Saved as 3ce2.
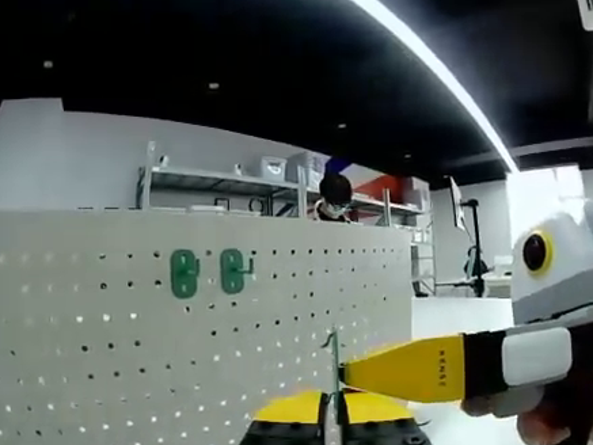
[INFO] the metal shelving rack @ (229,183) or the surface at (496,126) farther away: The surface at (496,126).
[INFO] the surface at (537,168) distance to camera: 4.04 m.
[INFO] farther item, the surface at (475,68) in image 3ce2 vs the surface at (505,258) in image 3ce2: The surface at (505,258) in image 3ce2.
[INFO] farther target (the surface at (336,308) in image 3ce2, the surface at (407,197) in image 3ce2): The surface at (407,197) in image 3ce2.
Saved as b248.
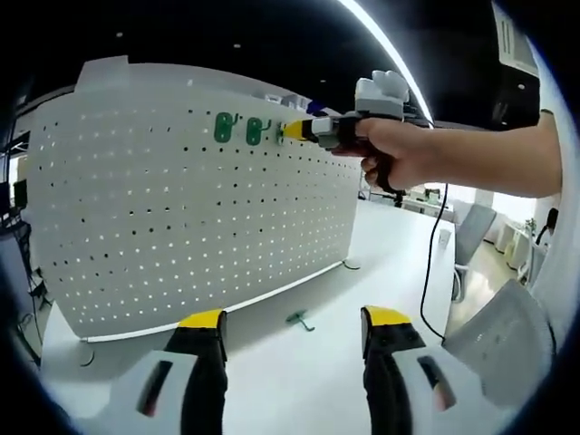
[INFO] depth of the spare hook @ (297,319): 0.33 m.
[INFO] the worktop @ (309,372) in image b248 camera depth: 0.21 m.
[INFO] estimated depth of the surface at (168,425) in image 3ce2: 0.21 m.
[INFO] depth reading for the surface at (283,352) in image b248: 0.25 m.
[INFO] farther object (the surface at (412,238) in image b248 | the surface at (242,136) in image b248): The surface at (412,238) in image b248.
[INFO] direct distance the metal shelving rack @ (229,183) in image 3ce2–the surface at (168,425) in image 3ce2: 2.53 m.
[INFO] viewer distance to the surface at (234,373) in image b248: 0.20 m.
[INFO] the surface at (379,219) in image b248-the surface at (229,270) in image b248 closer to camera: The surface at (229,270) in image b248.
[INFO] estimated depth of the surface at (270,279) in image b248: 0.38 m.
